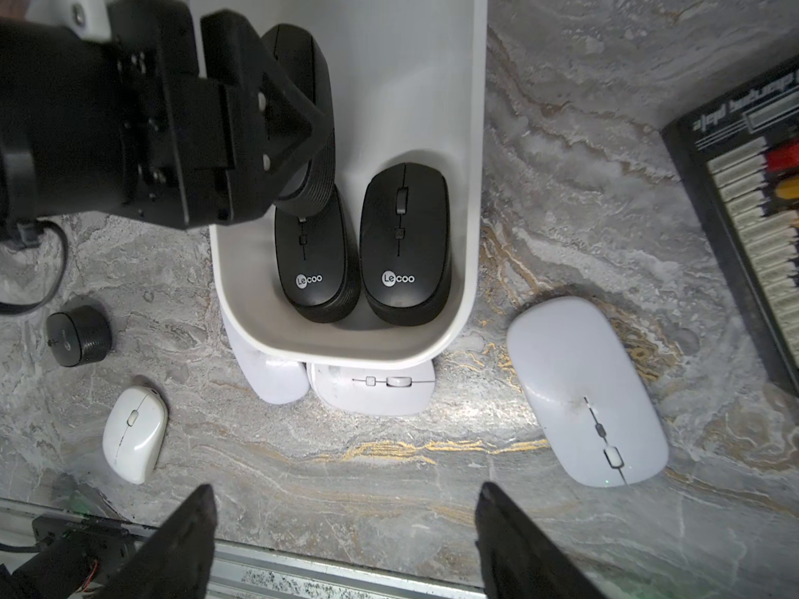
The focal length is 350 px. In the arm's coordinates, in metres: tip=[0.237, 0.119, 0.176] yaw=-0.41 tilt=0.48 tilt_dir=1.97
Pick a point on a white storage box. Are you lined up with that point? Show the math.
White storage box: pixel (404, 50)
Going straight down, the gripper lands at: (434, 347)
Gap right in the picture ≈ -0.025 m
Gap up in the picture ≈ 0.184 m
Picture right, in the arm's axes = (cos(yaw), sin(yaw)) = (cos(-0.41), sin(-0.41)) = (0.917, -0.399)
Picture up, in the arm's axes = (-sin(yaw), cos(yaw)) = (0.399, 0.917)
Move = gap right · picture right + gap up · picture up = -0.025 · (0.917, -0.399) + 0.184 · (0.399, 0.917) = (0.050, 0.179) m
Goal = tip + move = (0.237, 0.119) + (0.050, 0.179) = (0.287, 0.298) m
Length of the move = √(0.050² + 0.179²) = 0.186 m
Lined up (within 0.02 m)? 0.186 ≥ 0.02, so no
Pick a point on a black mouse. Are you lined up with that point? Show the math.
Black mouse: pixel (404, 211)
Going straight down, the gripper lands at: (434, 347)
Gap right in the picture ≈ -0.017 m
Gap up in the picture ≈ 0.086 m
Picture right, in the arm's axes = (cos(yaw), sin(yaw)) = (cos(-0.41), sin(-0.41)) = (0.917, -0.399)
Picture up, in the arm's axes = (-sin(yaw), cos(yaw)) = (0.399, 0.917)
Move = gap right · picture right + gap up · picture up = -0.017 · (0.917, -0.399) + 0.086 · (0.399, 0.917) = (0.019, 0.086) m
Goal = tip + move = (0.237, 0.119) + (0.019, 0.086) = (0.256, 0.205) m
Length of the move = √(0.019² + 0.086²) = 0.088 m
Lined up (within 0.02 m)? 0.088 ≥ 0.02, so no
